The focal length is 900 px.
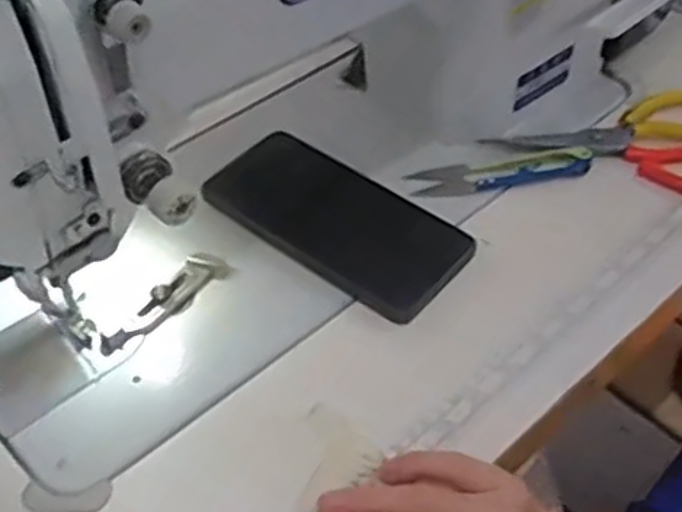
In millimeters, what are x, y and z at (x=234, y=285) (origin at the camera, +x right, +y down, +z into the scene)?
(-61, 17, 519)

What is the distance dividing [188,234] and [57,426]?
0.14m

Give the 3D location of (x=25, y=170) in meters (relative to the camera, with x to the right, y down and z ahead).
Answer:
(-0.129, -0.035, 0.367)

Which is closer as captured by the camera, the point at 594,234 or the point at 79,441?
the point at 79,441

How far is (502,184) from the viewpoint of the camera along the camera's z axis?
57.5 centimetres

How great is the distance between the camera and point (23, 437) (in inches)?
17.79

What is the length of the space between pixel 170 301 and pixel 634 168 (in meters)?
0.31

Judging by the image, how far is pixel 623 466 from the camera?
2.752 ft

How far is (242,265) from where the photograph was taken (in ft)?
1.72

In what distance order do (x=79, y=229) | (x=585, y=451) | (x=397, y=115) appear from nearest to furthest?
(x=79, y=229), (x=397, y=115), (x=585, y=451)

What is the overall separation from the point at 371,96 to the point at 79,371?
28.7 cm

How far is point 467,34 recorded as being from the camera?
1.782 feet

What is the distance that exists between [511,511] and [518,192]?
0.723 feet

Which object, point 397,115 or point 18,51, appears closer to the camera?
point 18,51

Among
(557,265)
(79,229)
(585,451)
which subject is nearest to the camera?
(79,229)

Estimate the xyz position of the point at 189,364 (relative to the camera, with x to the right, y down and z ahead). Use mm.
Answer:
(-81, 58, 484)

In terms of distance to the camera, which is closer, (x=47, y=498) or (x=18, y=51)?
(x=18, y=51)

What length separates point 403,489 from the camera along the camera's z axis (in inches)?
16.55

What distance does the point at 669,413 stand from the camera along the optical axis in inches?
28.56

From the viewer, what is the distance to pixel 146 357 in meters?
0.48

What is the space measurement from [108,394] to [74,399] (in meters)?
0.02

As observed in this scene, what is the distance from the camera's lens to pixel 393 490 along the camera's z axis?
0.42m

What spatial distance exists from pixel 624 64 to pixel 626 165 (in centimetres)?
11.7
